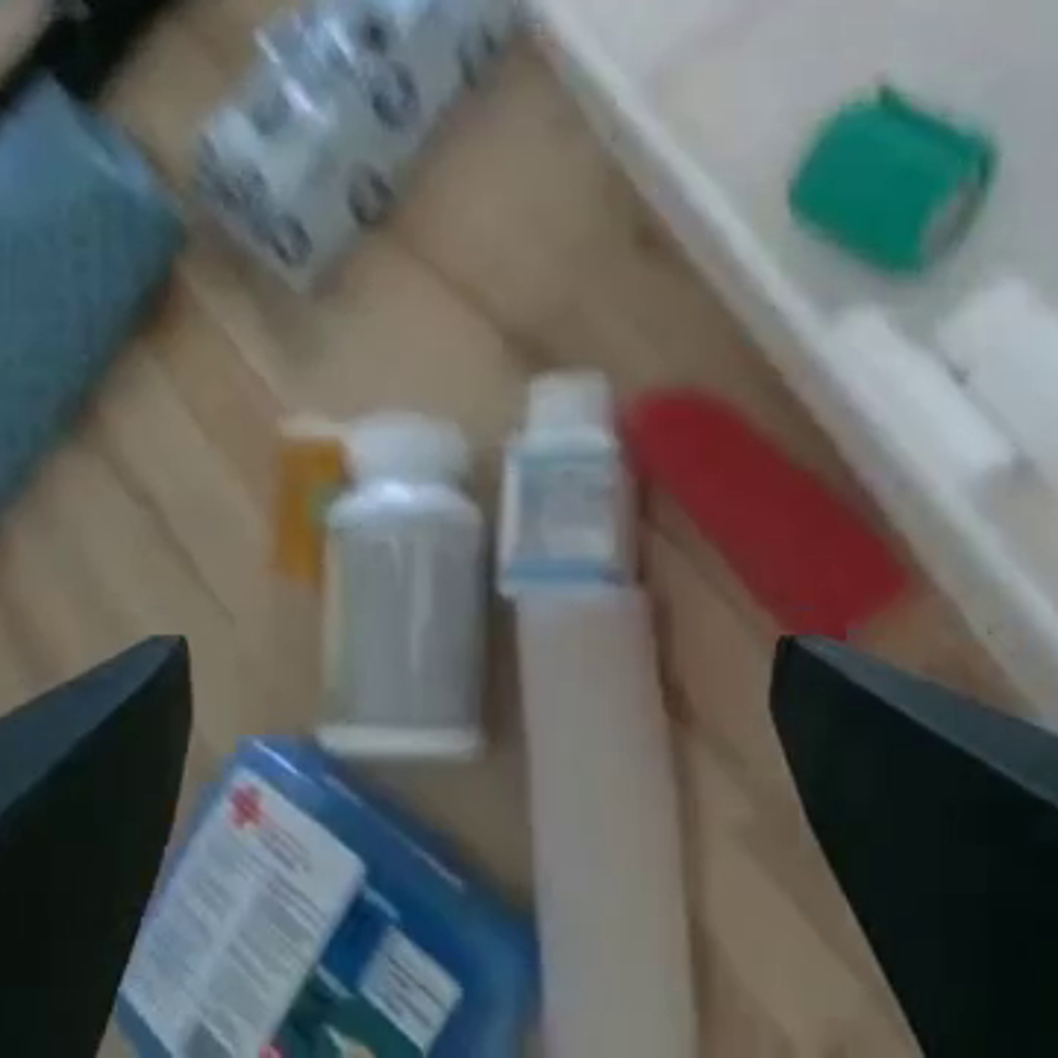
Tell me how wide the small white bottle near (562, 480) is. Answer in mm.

48 mm

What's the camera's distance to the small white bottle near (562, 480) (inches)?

14.3 in

